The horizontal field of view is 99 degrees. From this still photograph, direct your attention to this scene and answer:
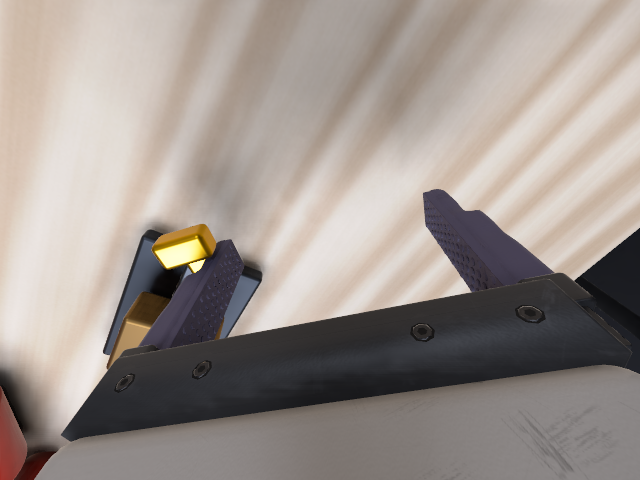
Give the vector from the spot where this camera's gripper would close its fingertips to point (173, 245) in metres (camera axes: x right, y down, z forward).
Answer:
(-0.072, 0.007, -0.025)

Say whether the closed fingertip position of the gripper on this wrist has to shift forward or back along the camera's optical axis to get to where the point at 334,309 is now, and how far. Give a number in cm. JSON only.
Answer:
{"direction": "forward", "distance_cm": 7.8}

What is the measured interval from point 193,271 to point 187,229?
2.5cm

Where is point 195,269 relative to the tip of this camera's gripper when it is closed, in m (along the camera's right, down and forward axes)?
(-0.070, 0.020, -0.007)

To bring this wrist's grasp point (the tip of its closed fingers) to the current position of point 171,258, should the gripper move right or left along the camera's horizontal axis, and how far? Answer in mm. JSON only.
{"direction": "left", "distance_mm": 75}

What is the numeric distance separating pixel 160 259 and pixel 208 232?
25 millimetres

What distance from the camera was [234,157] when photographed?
15.8cm

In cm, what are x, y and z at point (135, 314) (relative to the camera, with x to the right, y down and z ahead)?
(-10.8, 4.4, 16.0)

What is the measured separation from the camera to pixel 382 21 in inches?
5.26

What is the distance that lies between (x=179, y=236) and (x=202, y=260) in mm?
19

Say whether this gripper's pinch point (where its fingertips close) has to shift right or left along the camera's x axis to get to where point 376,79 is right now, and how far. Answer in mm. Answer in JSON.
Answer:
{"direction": "right", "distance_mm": 27}

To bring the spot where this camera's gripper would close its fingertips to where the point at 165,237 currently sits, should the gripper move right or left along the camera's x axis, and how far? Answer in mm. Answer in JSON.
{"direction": "left", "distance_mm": 79}

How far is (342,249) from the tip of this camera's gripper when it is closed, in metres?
0.05

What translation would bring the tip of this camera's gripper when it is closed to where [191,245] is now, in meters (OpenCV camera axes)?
(-0.064, 0.007, -0.024)

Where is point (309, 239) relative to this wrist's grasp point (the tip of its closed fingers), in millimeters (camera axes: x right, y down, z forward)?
(-11, 4, 40)

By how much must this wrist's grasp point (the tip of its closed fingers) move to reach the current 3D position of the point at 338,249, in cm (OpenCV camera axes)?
(1.0, 1.2, 4.7)

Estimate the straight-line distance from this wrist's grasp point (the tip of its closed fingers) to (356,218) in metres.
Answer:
0.04

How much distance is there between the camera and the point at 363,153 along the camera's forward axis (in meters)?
0.17

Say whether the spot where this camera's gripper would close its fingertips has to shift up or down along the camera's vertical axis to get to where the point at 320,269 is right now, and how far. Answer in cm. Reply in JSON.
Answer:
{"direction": "down", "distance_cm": 2.7}

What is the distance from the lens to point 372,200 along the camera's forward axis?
0.598 ft
